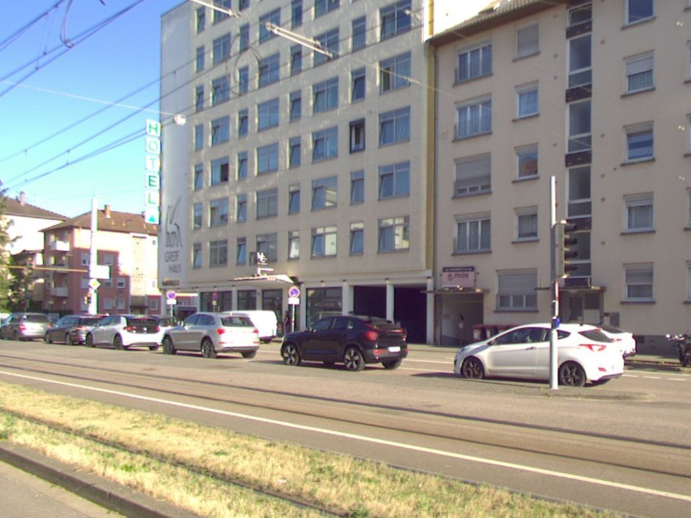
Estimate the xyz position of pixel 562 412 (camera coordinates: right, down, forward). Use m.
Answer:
(3.53, 2.43, 10.53)

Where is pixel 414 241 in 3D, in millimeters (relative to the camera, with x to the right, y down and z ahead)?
(3537, -856, 34133)

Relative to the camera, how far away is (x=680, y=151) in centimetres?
2460

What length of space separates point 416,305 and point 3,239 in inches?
2331

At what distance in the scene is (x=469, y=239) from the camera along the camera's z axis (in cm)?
3249

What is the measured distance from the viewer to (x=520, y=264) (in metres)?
29.7

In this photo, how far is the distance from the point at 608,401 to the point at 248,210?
117 feet

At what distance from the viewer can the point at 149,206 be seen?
54.8m

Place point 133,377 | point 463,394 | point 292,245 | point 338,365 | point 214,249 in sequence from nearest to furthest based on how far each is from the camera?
point 463,394
point 133,377
point 338,365
point 292,245
point 214,249

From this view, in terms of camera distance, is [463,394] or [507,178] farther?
[507,178]

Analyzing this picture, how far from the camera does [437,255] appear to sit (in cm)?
3352

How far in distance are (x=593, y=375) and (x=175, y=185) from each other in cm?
4437

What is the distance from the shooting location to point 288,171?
140 feet

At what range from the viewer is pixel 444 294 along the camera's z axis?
31833mm

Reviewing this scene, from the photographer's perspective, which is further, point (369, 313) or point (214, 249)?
point (214, 249)

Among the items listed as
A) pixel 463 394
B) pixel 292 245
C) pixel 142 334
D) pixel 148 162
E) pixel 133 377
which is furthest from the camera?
pixel 148 162

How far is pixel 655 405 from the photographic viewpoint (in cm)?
1209

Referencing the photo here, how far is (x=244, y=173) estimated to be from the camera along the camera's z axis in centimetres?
4701

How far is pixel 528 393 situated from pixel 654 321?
1396cm

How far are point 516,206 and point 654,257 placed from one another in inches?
275

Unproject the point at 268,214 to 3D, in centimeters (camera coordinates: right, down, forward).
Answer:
(-481, -274, 4404)

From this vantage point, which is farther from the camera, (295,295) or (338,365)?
(295,295)

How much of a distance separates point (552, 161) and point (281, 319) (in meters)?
20.7
